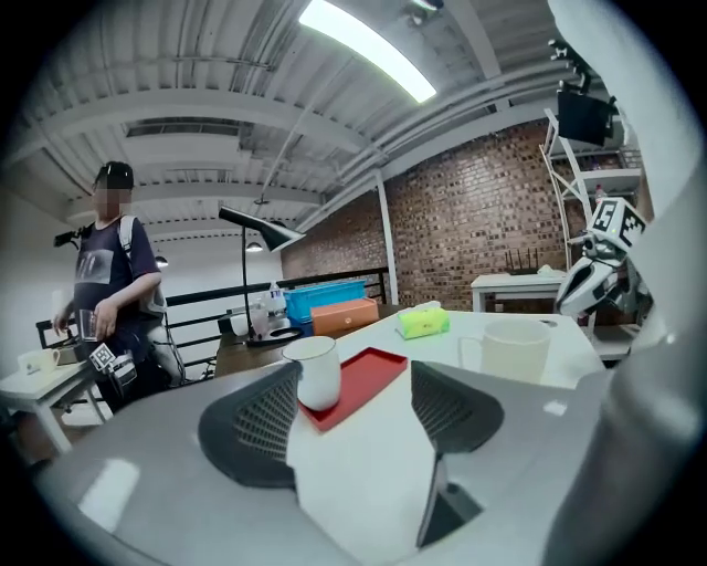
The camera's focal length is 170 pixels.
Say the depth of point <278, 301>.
1.01 m.
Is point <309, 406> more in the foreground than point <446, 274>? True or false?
True.
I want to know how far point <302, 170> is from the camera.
2.75 m.
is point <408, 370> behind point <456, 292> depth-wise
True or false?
False.
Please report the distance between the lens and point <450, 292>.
1.99 m.
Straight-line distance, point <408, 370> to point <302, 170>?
3.52 m.
